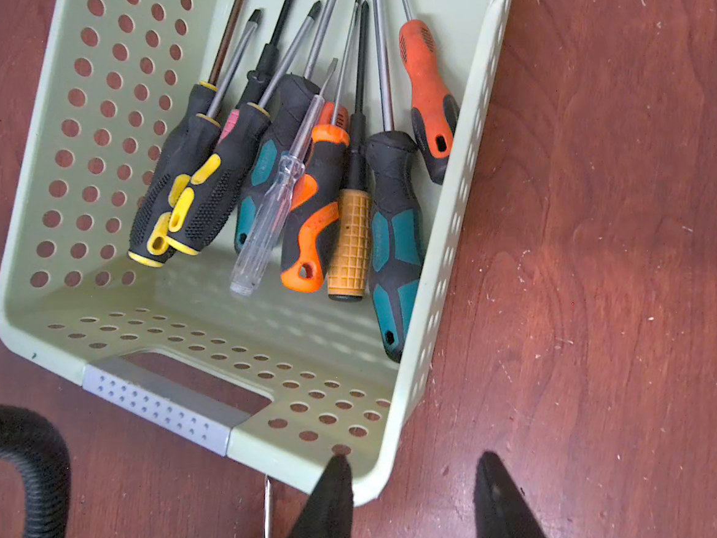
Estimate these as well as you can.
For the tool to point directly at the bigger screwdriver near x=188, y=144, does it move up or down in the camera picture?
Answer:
up
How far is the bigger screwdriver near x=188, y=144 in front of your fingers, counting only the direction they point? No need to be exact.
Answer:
7 inches
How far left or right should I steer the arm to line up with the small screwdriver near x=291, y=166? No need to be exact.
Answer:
3 inches to the left
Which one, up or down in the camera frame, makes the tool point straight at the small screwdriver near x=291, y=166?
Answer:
up
